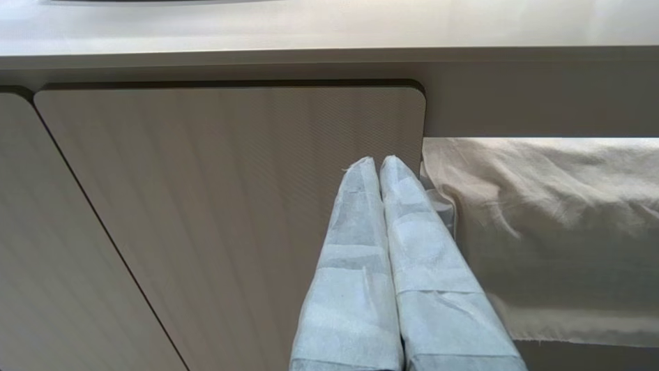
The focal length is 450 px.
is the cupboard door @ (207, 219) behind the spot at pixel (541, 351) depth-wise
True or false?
false
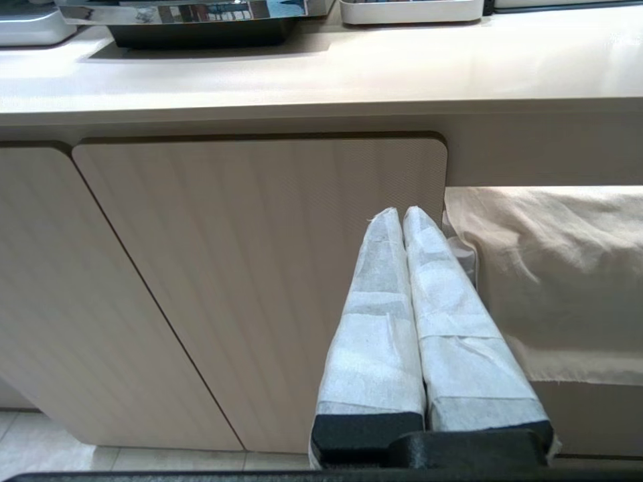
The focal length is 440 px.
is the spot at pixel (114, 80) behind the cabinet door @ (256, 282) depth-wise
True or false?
false
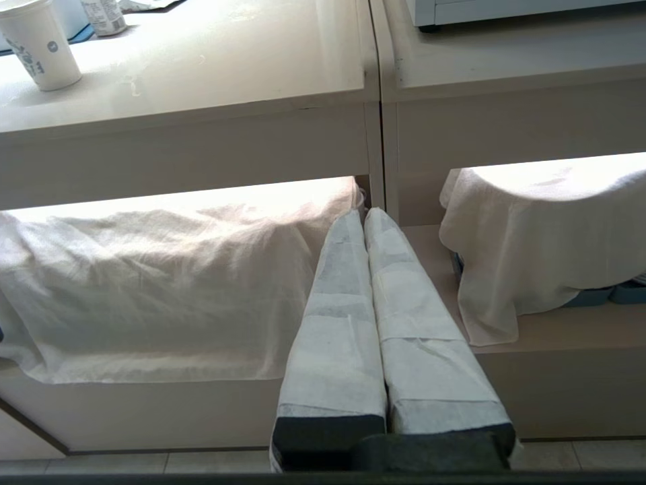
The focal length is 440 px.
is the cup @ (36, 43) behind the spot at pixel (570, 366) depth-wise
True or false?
false
